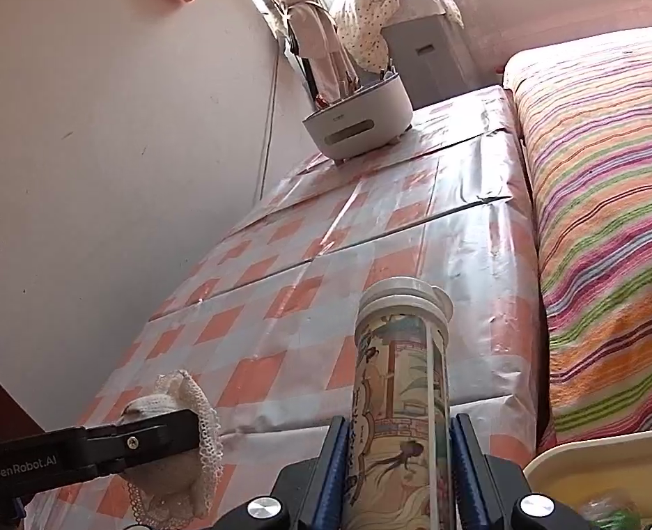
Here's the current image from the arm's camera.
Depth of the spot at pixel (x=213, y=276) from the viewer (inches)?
From the viewpoint of this photo, the spot at pixel (x=213, y=276) is 26.4 inches away.
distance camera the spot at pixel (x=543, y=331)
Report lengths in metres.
The range from the camera to the spot at pixel (x=543, y=331) is 0.271 metres.
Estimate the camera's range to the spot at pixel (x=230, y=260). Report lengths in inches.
Relative to the camera, the spot at pixel (x=230, y=260) sits at a depth of 27.3 inches.
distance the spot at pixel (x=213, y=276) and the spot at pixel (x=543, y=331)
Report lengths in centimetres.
Measured in 3D, the distance from the spot at pixel (x=213, y=276) to the spot at pixel (x=543, y=331) is 52.1 centimetres.
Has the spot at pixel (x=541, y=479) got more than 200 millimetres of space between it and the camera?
no
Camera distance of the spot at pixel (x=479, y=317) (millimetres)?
Measured from the camera, the spot at pixel (x=479, y=317) is 259 millimetres away.
